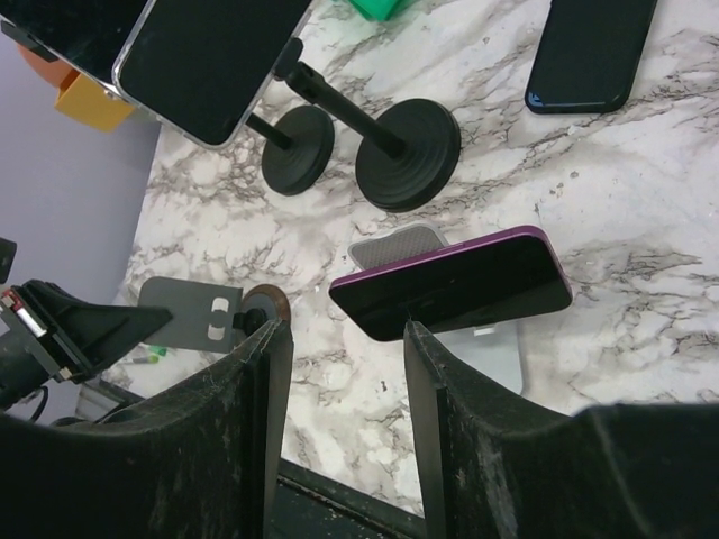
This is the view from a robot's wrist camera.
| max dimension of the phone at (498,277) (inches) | 6 |
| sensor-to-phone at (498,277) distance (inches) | 10 |
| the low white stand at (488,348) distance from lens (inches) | 13 |
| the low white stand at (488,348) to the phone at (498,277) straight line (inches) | 4 |
